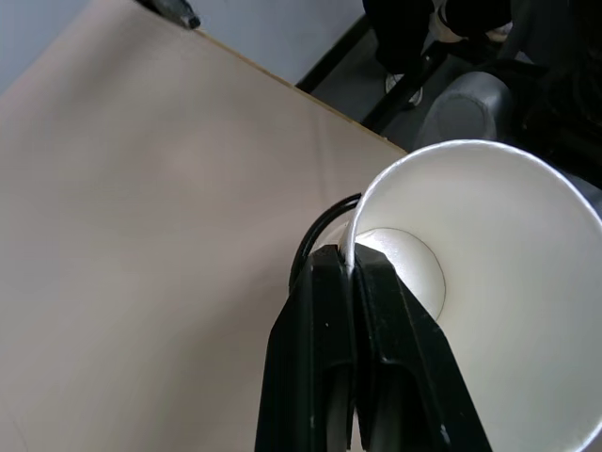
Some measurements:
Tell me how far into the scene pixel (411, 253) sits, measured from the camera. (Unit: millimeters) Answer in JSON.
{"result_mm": 152}
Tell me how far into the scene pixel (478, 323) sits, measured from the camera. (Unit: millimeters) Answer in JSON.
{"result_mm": 136}
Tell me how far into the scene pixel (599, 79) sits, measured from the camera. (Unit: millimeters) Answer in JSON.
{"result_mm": 299}
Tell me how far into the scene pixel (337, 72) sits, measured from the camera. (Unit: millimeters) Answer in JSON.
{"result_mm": 1080}
